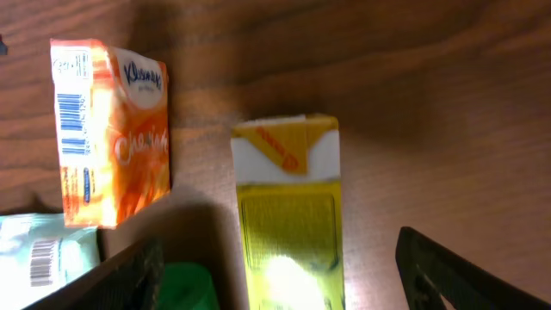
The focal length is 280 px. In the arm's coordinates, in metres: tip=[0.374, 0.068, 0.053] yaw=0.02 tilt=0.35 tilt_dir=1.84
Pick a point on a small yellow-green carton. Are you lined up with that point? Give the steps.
Small yellow-green carton: pixel (288, 214)
Going straight down, the gripper lands at: (274, 247)
Error right in the picture ≈ 0.005 m
Error up in the picture ≈ 0.012 m
Picture right, in the arm's axes = (cos(yaw), sin(yaw)) = (cos(0.02), sin(0.02)) = (1.000, 0.020)
Picture up, in the arm's axes = (-sin(yaw), cos(yaw)) = (-0.020, 1.000)
Move = error right * picture right + error up * picture up = 0.005 * (1.000, 0.020) + 0.012 * (-0.020, 1.000) = (0.005, 0.012) m
Target = tip + move = (0.374, 0.068) + (0.005, 0.012) = (0.379, 0.080) m
Distance to move = sqrt(0.005^2 + 0.012^2) = 0.013 m
Lined up (within 0.02 m)? 0.013 < 0.02, so yes
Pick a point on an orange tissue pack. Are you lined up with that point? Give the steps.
Orange tissue pack: pixel (112, 129)
Going straight down, the gripper lands at: (274, 247)
Error right in the picture ≈ -0.064 m
Error up in the picture ≈ 0.042 m
Picture right, in the arm's axes = (cos(yaw), sin(yaw)) = (cos(0.02), sin(0.02)) = (1.000, 0.020)
Picture up, in the arm's axes = (-sin(yaw), cos(yaw)) = (-0.020, 1.000)
Move = error right * picture right + error up * picture up = -0.064 * (1.000, 0.020) + 0.042 * (-0.020, 1.000) = (-0.065, 0.041) m
Target = tip + move = (0.374, 0.068) + (-0.065, 0.041) = (0.309, 0.109) m
Distance to move = sqrt((-0.065)^2 + 0.041^2) = 0.077 m
Lined up (within 0.02 m)? 0.077 >= 0.02, so no
